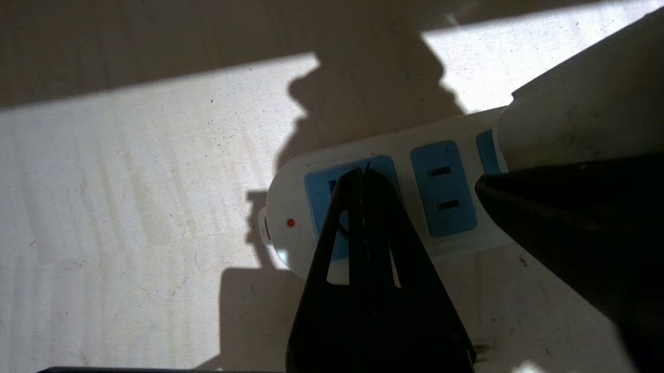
Given the spot at (52, 340) and the spot at (455, 197), the farther one from the lens is the spot at (52, 340).
The camera sees the spot at (95, 31) at a depth of 17.1 cm.
A string stretched from the spot at (52, 340) to the spot at (95, 31) would measure 15.2 cm.
